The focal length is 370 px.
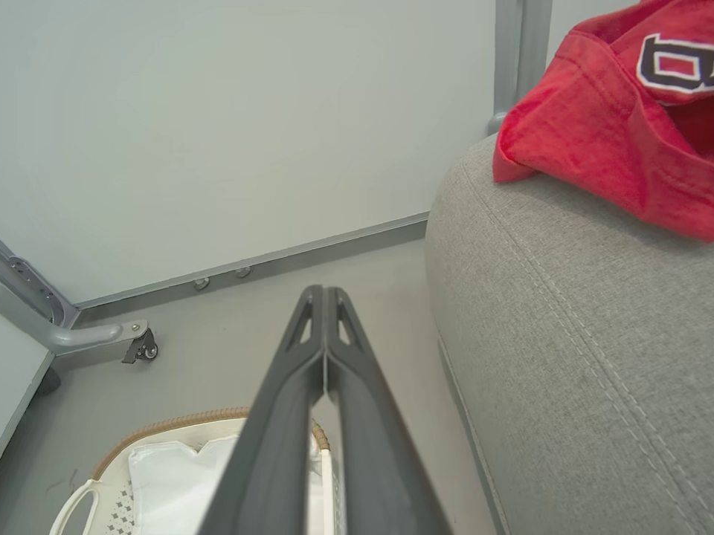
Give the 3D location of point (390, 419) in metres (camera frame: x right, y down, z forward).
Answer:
(0.006, 0.027, 0.065)

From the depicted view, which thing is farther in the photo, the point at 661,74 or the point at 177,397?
the point at 177,397

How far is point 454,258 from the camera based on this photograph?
34.1 centimetres

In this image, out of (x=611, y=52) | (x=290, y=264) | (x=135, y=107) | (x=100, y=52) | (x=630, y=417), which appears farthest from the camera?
(x=290, y=264)

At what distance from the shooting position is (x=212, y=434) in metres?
0.428

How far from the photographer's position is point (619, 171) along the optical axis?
22.1cm

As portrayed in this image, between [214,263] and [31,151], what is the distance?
1.213ft

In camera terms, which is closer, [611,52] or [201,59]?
[611,52]

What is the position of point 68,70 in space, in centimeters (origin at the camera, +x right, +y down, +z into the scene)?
(-42.2, -29.0, 47.3)

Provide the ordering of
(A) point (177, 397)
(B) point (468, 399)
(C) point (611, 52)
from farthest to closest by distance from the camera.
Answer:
(A) point (177, 397) > (B) point (468, 399) > (C) point (611, 52)

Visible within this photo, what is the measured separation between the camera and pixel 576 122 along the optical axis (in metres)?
0.242

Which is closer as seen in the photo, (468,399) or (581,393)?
(581,393)

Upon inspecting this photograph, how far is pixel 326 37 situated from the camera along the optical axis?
1.684 feet

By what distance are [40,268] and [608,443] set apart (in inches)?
36.68

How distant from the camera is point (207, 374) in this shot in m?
0.645

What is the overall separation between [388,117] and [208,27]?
0.299 metres

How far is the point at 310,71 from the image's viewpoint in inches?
21.20

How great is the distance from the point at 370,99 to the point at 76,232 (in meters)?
0.604

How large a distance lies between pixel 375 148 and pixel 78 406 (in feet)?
2.471

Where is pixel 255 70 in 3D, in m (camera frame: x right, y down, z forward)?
(-0.150, -0.294, 0.525)

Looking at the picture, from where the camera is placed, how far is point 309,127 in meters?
0.592

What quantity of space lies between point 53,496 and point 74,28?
28.53 inches

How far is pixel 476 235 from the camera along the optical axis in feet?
1.035
